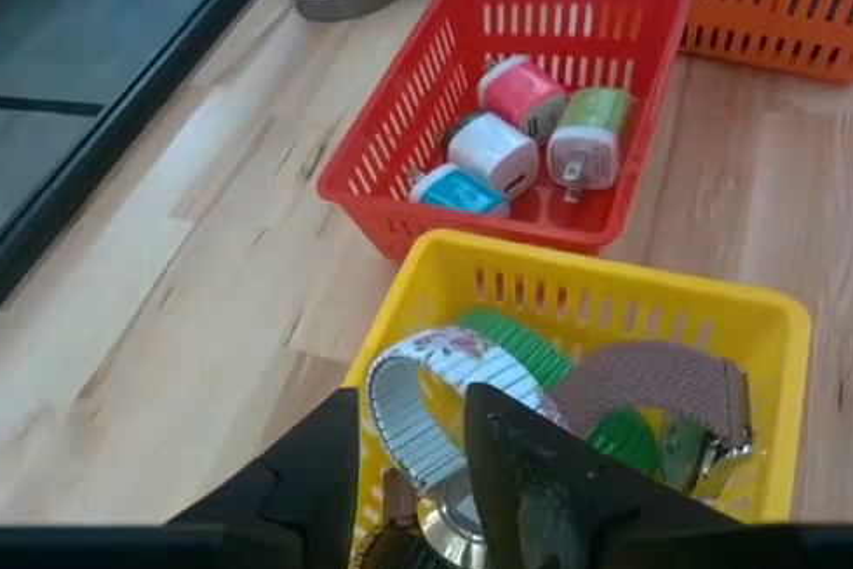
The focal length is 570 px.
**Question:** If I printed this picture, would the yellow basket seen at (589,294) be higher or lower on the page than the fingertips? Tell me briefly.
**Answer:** In the picture, the yellow basket seen at (589,294) appears higher than the fingertips.

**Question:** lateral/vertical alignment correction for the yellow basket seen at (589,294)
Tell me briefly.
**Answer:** Shift it 60 millimeters to the right and 0 millimeters up.

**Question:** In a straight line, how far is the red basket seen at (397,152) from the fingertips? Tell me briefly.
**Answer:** It's 178 millimeters.

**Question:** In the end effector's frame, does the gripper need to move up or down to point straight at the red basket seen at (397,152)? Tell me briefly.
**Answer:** Move the gripper up.

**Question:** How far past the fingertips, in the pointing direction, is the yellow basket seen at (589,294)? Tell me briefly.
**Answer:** 73 millimeters more.

